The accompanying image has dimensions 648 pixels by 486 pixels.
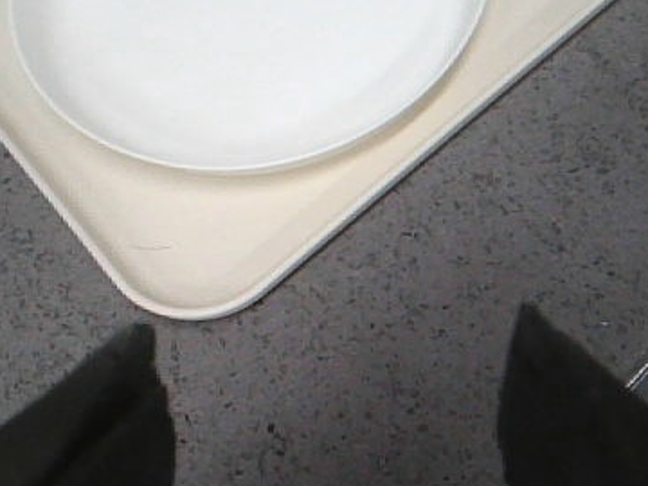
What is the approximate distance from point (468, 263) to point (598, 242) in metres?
0.043

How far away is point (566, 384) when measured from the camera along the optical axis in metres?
0.099

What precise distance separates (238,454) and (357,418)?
3.8cm

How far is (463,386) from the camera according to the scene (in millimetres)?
276

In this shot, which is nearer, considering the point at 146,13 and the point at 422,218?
the point at 422,218

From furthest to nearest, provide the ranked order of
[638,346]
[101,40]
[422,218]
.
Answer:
[101,40], [422,218], [638,346]

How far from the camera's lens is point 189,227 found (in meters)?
0.309

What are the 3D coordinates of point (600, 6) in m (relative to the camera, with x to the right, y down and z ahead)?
(0.102, -0.087, 0.318)

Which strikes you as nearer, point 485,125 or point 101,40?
point 485,125

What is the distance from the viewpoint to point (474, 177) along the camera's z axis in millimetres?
303

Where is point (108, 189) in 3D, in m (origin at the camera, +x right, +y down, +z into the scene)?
(-0.077, -0.019, 0.318)

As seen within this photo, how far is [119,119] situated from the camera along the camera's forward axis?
12.73 inches

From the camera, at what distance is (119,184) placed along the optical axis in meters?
0.318

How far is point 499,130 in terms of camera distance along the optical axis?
0.309m

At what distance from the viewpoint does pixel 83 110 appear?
1.060 ft

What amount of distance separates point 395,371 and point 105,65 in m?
0.162

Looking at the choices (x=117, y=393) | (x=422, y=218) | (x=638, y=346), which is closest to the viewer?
(x=117, y=393)

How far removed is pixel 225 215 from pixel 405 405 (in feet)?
0.297

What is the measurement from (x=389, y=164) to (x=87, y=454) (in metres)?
0.227

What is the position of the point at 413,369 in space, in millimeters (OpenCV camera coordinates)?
(28, 40, 280)

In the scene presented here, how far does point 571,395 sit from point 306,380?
0.624 ft

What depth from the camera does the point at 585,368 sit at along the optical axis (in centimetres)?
10.1

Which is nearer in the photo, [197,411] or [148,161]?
[197,411]
